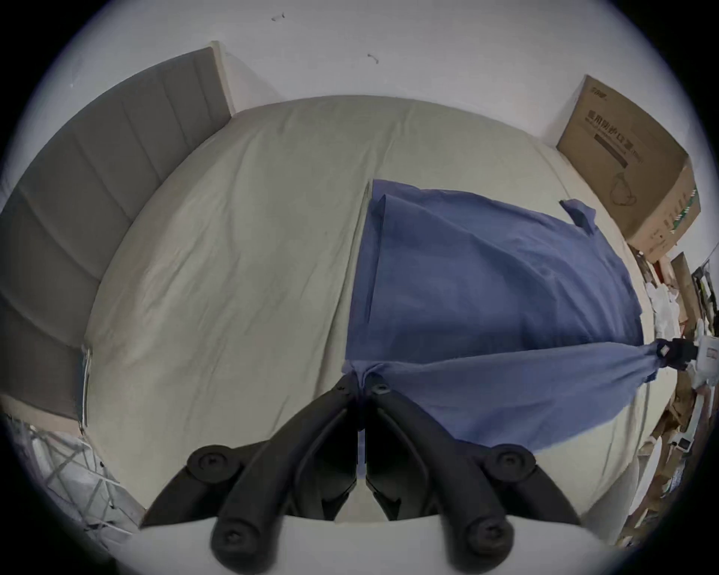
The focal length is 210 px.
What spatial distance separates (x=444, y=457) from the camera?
0.046 meters

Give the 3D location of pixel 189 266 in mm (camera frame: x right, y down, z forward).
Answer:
(-230, -30, 227)

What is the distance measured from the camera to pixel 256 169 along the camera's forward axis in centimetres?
32.5

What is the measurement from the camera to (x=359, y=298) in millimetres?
207

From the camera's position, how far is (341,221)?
0.838 feet

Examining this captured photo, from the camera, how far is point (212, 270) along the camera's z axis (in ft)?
0.733

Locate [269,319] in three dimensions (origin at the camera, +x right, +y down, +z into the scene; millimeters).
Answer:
(-88, 31, 196)

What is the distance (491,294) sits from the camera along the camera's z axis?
0.205 metres

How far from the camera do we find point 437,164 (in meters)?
0.330

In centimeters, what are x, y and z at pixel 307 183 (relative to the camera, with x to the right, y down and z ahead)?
(-8.0, -15.9, 29.4)

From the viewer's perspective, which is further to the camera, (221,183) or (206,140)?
(206,140)

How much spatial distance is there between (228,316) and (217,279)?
5.5 centimetres

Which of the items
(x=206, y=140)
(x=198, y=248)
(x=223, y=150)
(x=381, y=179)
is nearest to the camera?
(x=198, y=248)

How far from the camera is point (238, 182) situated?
0.308 metres

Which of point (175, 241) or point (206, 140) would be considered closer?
point (175, 241)

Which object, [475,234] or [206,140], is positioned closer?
[475,234]

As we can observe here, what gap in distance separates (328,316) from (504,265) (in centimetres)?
20.7

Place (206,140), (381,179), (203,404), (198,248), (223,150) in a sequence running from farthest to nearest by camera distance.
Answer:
(206,140), (223,150), (381,179), (198,248), (203,404)

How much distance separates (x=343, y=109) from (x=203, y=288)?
0.615 m

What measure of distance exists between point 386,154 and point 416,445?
413 millimetres

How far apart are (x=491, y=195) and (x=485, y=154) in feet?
0.623

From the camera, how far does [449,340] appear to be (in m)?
0.186

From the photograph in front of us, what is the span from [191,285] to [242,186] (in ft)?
0.619
